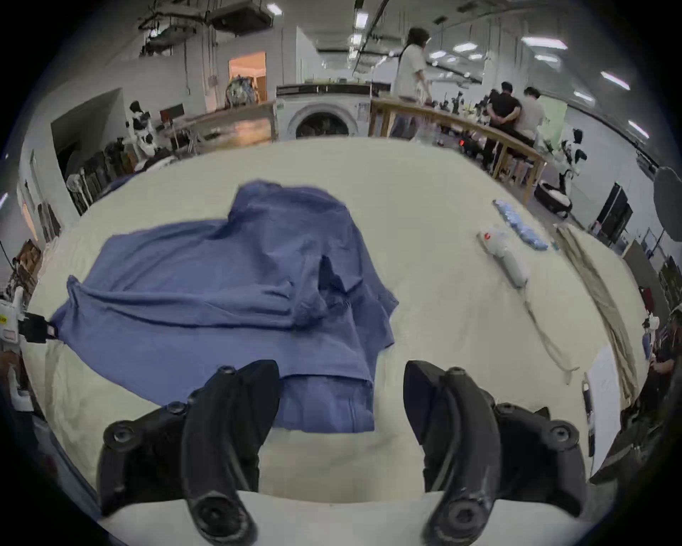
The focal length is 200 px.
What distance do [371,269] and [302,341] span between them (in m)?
0.108

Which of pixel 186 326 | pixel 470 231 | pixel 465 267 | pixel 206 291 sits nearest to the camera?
pixel 186 326

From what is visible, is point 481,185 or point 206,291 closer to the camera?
point 206,291

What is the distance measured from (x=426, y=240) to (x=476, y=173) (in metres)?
0.557

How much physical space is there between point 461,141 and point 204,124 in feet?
13.503

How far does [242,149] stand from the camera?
2.189ft

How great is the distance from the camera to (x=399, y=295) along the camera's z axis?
0.225m

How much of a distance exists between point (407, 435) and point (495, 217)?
466 millimetres

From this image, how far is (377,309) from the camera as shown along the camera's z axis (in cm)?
19.3

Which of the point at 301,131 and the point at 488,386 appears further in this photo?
the point at 301,131

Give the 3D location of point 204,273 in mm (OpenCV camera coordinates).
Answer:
(-178, 1, 227)

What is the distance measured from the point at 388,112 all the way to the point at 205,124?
1326 mm

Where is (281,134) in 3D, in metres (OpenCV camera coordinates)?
(-0.392, -0.916, 1.095)

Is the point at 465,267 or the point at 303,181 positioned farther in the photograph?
the point at 303,181

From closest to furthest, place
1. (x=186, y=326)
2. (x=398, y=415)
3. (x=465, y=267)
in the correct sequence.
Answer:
(x=398, y=415) < (x=186, y=326) < (x=465, y=267)

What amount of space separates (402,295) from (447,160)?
679mm

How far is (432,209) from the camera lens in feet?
1.170

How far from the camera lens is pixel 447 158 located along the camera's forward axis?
64.4cm

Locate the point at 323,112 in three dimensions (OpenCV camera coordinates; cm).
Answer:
(-10.7, -100.5, 100.1)

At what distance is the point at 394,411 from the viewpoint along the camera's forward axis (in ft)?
0.478

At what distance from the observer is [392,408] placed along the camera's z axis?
14.7 centimetres

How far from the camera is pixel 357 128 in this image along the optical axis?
1.085 meters

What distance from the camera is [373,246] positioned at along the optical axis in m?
0.276
